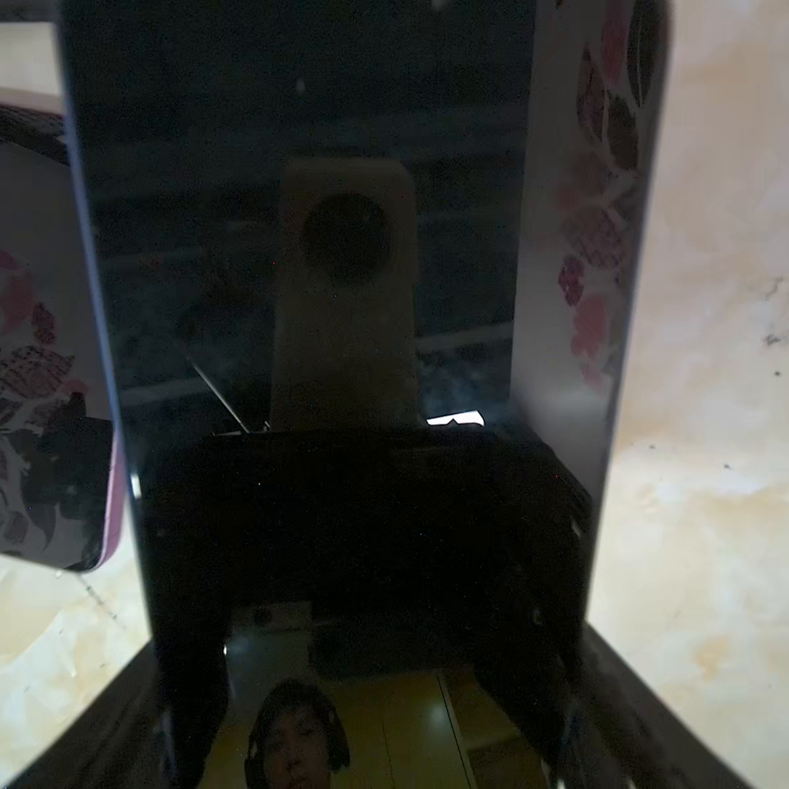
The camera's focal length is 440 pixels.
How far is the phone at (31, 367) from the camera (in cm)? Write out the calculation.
Physical size ~ 14.6 cm
Edge pixels: (23, 558), (43, 112)
Size in the image = sqrt((43 - 23)**2 + (558 - 112)**2) = 446 px
Depth = focal length * physical size / size in the image = 440 * 14.6 / 446 = 14.4 cm
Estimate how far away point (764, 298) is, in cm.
14.0
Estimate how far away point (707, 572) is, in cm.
15.0
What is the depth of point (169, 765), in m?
0.08
